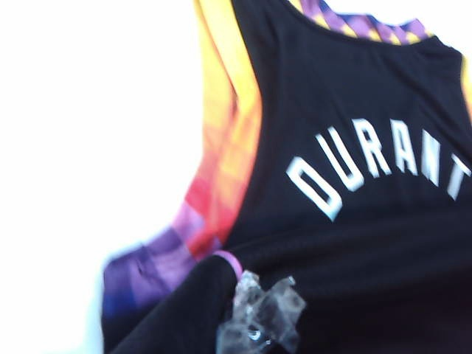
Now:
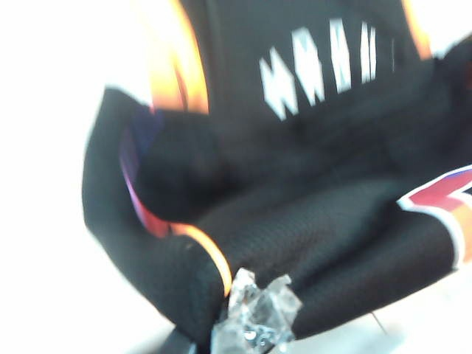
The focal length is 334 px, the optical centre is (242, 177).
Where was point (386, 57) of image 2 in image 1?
out of view
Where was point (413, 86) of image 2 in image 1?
out of view
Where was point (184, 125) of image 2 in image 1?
out of view
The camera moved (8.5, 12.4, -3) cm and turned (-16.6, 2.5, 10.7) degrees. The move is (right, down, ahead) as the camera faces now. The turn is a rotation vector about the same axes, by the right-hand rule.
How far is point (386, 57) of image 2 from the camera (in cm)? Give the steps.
In image 1: out of view, so can't triangulate
Depth by eye ≈ 33.7 cm
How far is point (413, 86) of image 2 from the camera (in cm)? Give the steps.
In image 1: out of view, so can't triangulate
Depth by eye ≈ 34.2 cm
